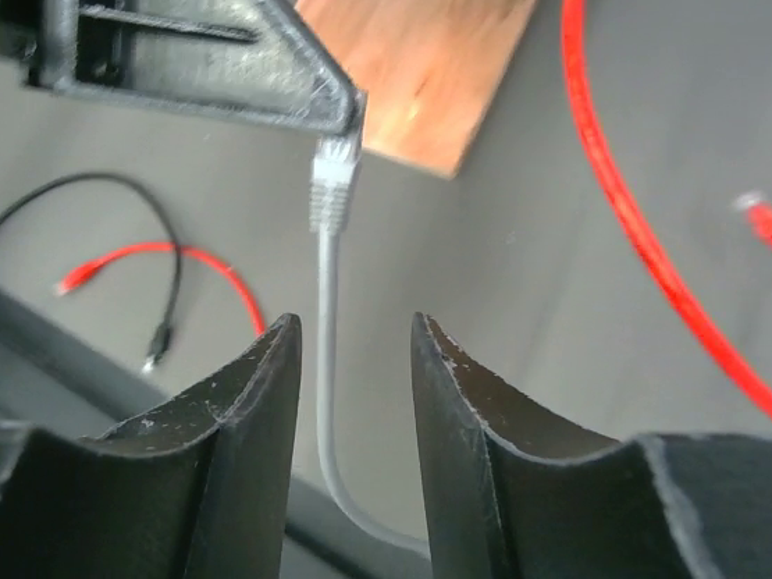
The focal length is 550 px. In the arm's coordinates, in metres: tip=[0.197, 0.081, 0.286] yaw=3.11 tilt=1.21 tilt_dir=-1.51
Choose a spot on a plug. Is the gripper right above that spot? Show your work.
Plug: pixel (334, 183)
Going straight down, the gripper lands at: (453, 394)
Error right in the picture ~ -0.007 m
Error up in the picture ~ 0.044 m
Picture right, in the arm's axes = (cos(yaw), sin(yaw)) = (cos(3.11), sin(3.11)) = (-1.000, 0.032)
Picture up, in the arm's axes = (-sin(yaw), cos(yaw)) = (-0.032, -1.000)
Move = error right * picture right + error up * picture up = -0.007 * (-1.000, 0.032) + 0.044 * (-0.032, -1.000) = (0.006, -0.044) m
Target = tip + move = (0.197, 0.081) + (0.006, -0.044) = (0.203, 0.037) m
Length of the move = sqrt(0.006**2 + (-0.044)**2) = 0.044 m
Lined up (within 0.02 m)? 0.044 >= 0.02, so no
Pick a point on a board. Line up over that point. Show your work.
Board: pixel (459, 50)
Going straight down, the gripper lands at: (453, 394)
Error right in the picture ~ 0.022 m
Error up in the picture ~ 0.294 m
Picture right, in the arm's axes = (cos(yaw), sin(yaw)) = (cos(3.11), sin(3.11)) = (-1.000, 0.032)
Picture up, in the arm's axes = (-sin(yaw), cos(yaw)) = (-0.032, -1.000)
Move = error right * picture right + error up * picture up = 0.022 * (-1.000, 0.032) + 0.294 * (-0.032, -1.000) = (-0.031, -0.293) m
Target = tip + move = (0.197, 0.081) + (-0.031, -0.293) = (0.166, -0.212) m
Length of the move = sqrt((-0.031)**2 + (-0.293)**2) = 0.295 m
Lined up already (within 0.02 m)? 0.295 >= 0.02, so no
